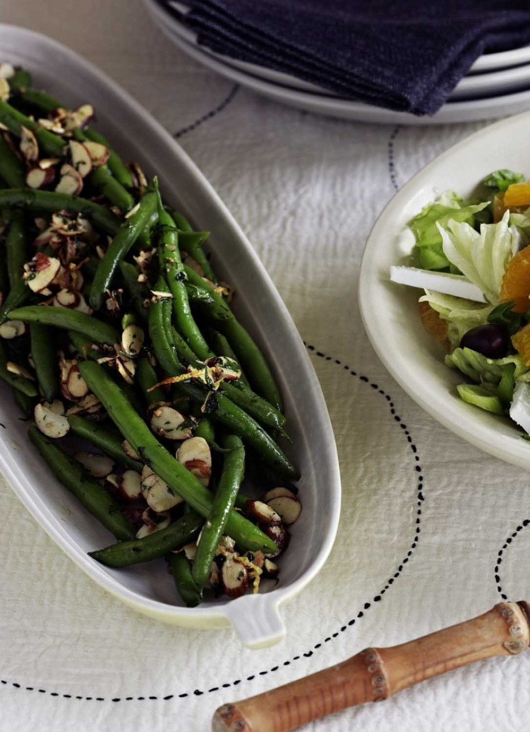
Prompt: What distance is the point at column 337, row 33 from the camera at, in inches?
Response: About 27.8 inches

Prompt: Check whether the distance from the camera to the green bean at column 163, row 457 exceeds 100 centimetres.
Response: No

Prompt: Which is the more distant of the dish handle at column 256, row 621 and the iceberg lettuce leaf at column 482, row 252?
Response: The iceberg lettuce leaf

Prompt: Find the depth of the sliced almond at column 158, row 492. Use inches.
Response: About 21.7 inches

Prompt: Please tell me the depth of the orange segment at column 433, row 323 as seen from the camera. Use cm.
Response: About 61.3 centimetres

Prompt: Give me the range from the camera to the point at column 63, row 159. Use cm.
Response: About 66.5 centimetres

